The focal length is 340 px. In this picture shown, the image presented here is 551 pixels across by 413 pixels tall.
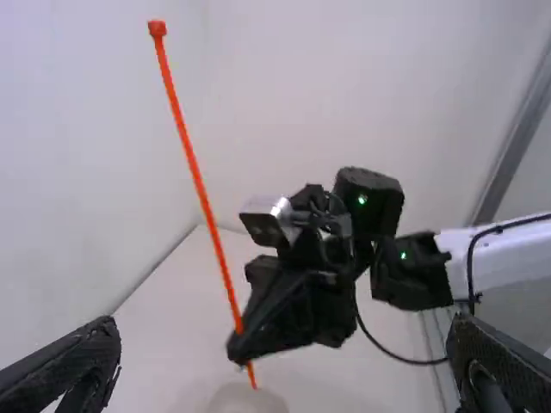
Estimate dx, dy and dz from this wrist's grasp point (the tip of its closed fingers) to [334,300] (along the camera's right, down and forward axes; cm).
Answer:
(4.3, 4.2, 18.7)

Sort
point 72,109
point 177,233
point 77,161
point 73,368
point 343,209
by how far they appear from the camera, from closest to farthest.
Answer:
point 73,368 < point 343,209 < point 72,109 < point 77,161 < point 177,233

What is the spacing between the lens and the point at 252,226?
11.32 inches

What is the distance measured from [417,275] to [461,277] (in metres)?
0.044

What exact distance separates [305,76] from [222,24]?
24.4 cm

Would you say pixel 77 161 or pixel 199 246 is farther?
pixel 199 246

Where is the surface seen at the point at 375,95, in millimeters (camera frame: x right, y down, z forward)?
(229, -284, 827)

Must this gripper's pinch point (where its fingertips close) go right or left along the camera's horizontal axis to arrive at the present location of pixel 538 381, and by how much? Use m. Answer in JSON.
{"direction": "right", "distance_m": 0.047}

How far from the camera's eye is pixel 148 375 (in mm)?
585

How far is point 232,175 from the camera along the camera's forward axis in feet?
3.289

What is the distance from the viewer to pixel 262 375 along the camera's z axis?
2.039 ft

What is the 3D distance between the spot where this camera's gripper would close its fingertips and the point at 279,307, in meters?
0.173

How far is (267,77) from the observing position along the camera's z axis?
868mm

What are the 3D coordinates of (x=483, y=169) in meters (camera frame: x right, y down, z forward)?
(0.505, -0.103, 0.841)

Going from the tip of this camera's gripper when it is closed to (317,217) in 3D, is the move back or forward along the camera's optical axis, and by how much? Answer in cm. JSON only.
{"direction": "forward", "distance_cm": 17.9}

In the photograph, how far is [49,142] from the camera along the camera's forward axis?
47.5 centimetres

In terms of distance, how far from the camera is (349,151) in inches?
35.38

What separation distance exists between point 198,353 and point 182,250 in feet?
1.161

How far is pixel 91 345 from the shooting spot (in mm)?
80

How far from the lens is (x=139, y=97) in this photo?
0.656m

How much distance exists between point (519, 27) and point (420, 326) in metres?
0.702

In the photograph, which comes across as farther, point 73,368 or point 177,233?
point 177,233

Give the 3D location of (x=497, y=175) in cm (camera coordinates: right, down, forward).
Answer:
(52.6, -8.5, 81.8)

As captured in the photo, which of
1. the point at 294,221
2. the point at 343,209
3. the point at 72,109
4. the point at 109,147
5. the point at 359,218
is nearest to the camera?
the point at 294,221

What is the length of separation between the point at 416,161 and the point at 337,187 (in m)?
0.611

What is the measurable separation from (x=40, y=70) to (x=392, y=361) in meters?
0.787

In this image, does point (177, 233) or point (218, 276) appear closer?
point (218, 276)
